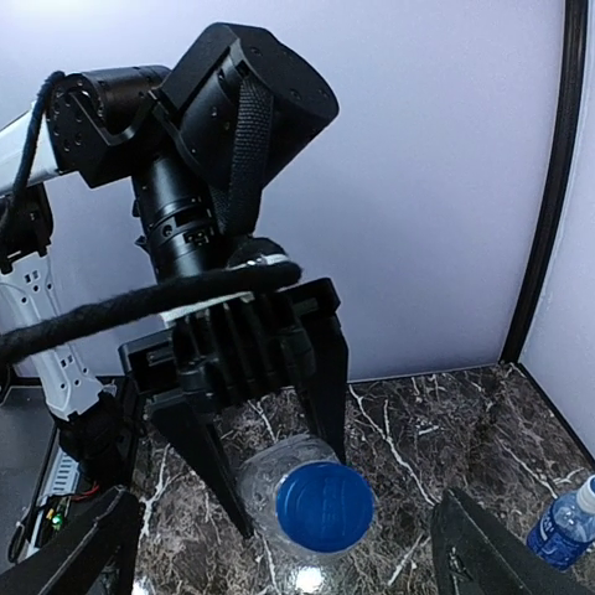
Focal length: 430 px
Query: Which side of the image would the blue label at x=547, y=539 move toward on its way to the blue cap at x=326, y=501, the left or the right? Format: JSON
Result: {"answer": "left"}
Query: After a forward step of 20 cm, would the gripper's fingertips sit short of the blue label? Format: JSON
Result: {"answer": false}
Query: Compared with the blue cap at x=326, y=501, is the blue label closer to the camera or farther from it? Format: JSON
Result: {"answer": "farther"}
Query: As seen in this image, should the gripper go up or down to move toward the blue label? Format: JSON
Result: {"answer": "down"}
